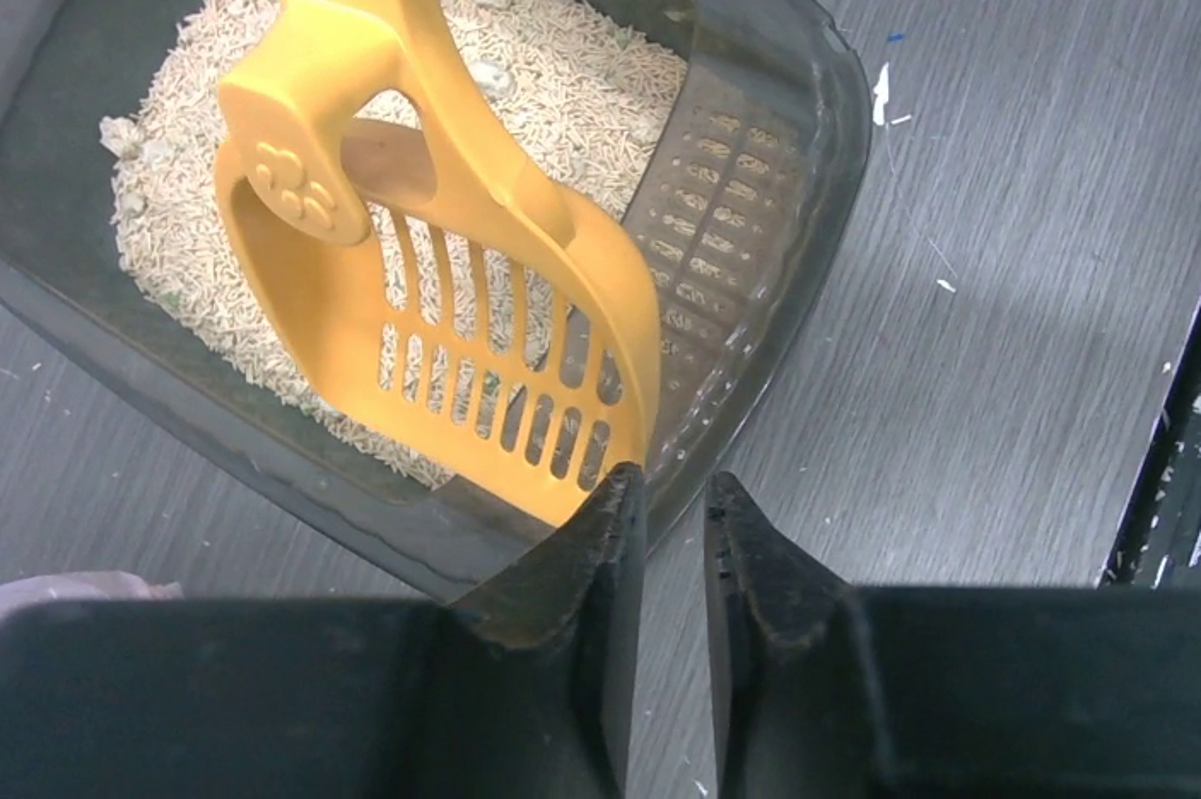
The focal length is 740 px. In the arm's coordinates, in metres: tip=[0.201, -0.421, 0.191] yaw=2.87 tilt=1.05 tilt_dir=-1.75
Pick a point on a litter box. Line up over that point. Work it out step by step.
Litter box: pixel (67, 40)
Where the gripper would land: (741, 502)
Offset right in the picture ~ -0.293 m
Offset up in the picture ~ 0.205 m
Picture right, in the arm's axes = (cos(yaw), sin(yaw)) = (cos(2.87), sin(2.87)) = (-0.963, 0.268)
Picture up, in the arm's axes = (-sin(yaw), cos(yaw)) = (-0.268, -0.963)
Move = offset right * picture right + offset up * picture up = -0.293 * (-0.963, 0.268) + 0.205 * (-0.268, -0.963) = (0.227, -0.276) m
New position = tip + move = (0.201, -0.421) + (0.227, -0.276) = (0.428, -0.697) m
Length of the move = sqrt(0.227**2 + (-0.276)**2) = 0.357 m
Already lined up (within 0.02 m)? 0.357 >= 0.02, so no
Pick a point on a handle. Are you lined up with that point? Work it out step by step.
Handle: pixel (359, 43)
Where the gripper would land: (741, 502)
Offset right in the picture ~ -0.030 m
Offset up in the picture ~ 0.055 m
Picture right, in the arm's axes = (cos(yaw), sin(yaw)) = (cos(2.87), sin(2.87)) = (-0.963, 0.268)
Picture up, in the arm's axes = (-sin(yaw), cos(yaw)) = (-0.268, -0.963)
Move = offset right * picture right + offset up * picture up = -0.030 * (-0.963, 0.268) + 0.055 * (-0.268, -0.963) = (0.014, -0.061) m
New position = tip + move = (0.201, -0.421) + (0.014, -0.061) = (0.215, -0.482) m
Length of the move = sqrt(0.014**2 + (-0.061)**2) = 0.063 m
Lined up (within 0.02 m)? 0.063 >= 0.02, so no
